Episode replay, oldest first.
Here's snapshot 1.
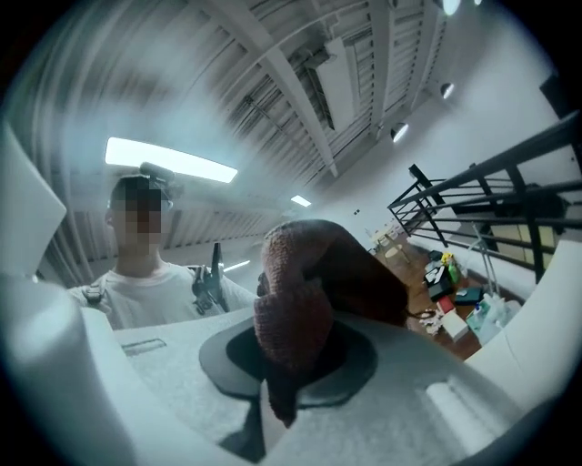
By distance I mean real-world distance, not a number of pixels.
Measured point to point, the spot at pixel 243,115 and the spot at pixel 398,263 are 3.48 m apart.
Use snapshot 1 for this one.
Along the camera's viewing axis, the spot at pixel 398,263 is 2.30 m out.
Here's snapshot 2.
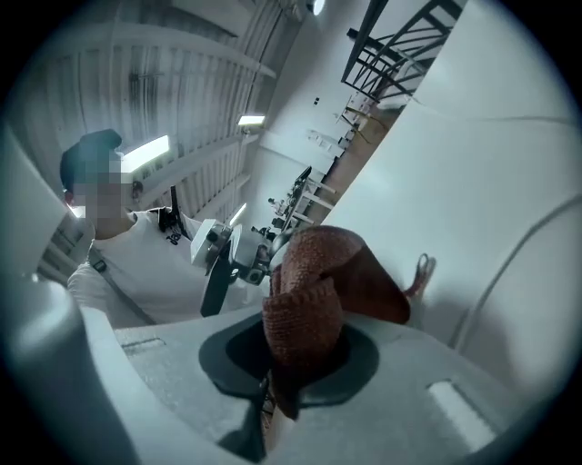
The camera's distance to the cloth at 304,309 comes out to 0.06 m.
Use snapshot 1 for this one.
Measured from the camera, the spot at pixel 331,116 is 1.77 m away.
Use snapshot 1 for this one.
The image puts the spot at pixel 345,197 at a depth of 4.20 m.
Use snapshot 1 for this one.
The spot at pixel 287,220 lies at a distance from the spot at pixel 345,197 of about 2.23 m.
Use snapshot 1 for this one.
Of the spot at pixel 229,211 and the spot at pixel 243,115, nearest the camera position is the spot at pixel 243,115.
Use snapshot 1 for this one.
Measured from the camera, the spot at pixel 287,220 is 5.25 m away.
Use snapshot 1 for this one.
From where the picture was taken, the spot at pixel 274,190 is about 3.28 m away.
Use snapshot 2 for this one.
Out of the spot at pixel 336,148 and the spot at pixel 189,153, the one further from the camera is the spot at pixel 336,148.
